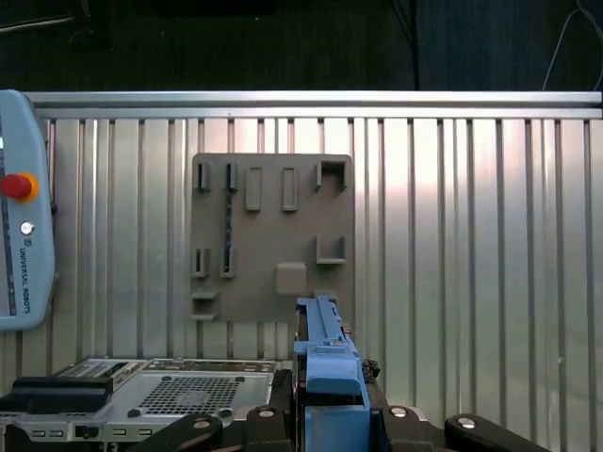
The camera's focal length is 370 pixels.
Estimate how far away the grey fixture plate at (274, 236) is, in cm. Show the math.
True size: about 21.5 cm
Edges: (272, 154), (272, 322)
Size in the image = 322 - 154 = 168 px
Depth = focal length * true size / size in the image = 370 * 21.5 / 168 = 47.4 cm
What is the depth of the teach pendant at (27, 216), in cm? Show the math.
True size: about 28.2 cm
Edges: (27, 98), (27, 329)
Size in the image = 329 - 98 = 231 px
Depth = focal length * true size / size in the image = 370 * 28.2 / 231 = 45.2 cm
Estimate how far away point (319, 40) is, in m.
1.306
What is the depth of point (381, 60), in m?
1.303
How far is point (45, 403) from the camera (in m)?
0.334
